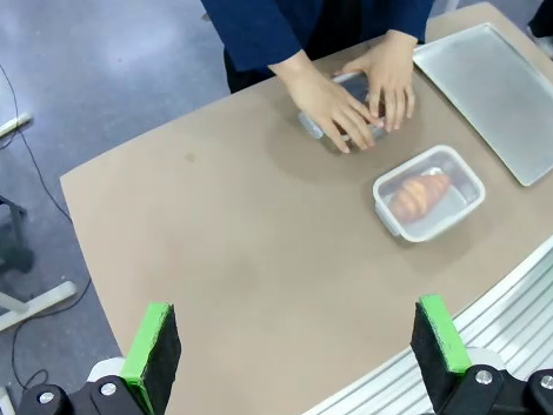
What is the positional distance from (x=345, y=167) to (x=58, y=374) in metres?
1.419

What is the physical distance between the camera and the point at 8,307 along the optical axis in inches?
55.14

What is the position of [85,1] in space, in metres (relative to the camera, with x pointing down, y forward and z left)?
(-1.295, 2.317, 1.235)

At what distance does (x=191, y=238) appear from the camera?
733 mm

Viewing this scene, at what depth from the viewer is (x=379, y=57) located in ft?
2.505

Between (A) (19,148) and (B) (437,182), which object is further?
(A) (19,148)

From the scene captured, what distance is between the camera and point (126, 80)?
79.56 inches

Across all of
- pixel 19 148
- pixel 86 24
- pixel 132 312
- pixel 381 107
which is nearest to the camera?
pixel 132 312

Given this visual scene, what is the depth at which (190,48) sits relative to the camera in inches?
83.02

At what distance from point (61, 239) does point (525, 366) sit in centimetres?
173.5

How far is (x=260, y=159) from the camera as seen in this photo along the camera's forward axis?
0.800 metres

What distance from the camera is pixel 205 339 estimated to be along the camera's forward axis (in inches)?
26.04

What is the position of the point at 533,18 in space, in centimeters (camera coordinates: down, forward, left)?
(-116.3, 211.5, -158.0)

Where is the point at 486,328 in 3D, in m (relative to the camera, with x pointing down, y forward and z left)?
(0.254, 0.784, -0.429)

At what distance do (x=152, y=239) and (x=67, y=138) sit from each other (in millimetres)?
1456

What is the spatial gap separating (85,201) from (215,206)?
25.9cm

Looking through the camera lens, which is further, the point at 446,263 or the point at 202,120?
the point at 202,120

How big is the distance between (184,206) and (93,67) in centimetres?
171.4

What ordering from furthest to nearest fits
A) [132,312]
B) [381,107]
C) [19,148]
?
[19,148], [381,107], [132,312]

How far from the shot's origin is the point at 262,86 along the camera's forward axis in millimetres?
875

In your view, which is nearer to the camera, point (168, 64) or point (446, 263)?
point (446, 263)

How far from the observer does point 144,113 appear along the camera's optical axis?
1.934 metres

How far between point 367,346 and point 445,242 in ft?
0.771
